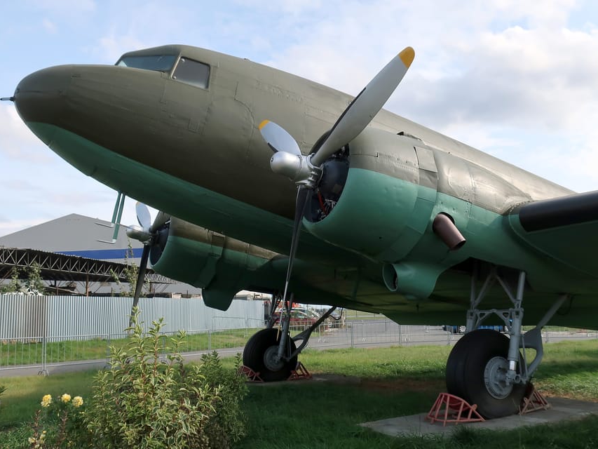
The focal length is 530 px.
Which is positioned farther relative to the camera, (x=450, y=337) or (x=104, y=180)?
(x=450, y=337)

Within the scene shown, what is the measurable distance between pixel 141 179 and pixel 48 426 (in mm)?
3105

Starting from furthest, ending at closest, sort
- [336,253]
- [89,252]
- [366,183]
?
[89,252] > [336,253] > [366,183]

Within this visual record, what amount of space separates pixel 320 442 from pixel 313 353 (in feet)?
47.6

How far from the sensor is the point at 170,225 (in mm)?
10849

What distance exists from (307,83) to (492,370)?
16.0 feet

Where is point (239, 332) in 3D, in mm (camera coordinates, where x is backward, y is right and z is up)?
(-28635, -3209, -5844)

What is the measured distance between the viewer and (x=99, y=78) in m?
6.52

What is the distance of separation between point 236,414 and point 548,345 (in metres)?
22.5

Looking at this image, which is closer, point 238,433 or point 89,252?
point 238,433

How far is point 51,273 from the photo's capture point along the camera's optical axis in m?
42.2

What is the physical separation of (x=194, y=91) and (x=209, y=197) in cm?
141

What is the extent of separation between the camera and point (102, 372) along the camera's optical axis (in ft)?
14.4

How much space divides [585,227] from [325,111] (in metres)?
3.85

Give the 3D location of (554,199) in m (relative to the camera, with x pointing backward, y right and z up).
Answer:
(-6.84, 3.34, 0.33)

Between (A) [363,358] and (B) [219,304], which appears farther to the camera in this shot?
(A) [363,358]

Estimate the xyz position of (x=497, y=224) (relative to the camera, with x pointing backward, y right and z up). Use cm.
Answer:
(-696, 264, 0)

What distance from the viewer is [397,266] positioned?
21.9 feet

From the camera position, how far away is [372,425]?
644 cm

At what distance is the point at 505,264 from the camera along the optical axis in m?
7.08

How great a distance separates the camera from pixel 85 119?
644cm

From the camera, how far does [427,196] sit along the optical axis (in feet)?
21.2

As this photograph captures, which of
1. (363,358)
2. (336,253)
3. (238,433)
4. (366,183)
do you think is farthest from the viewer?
(363,358)
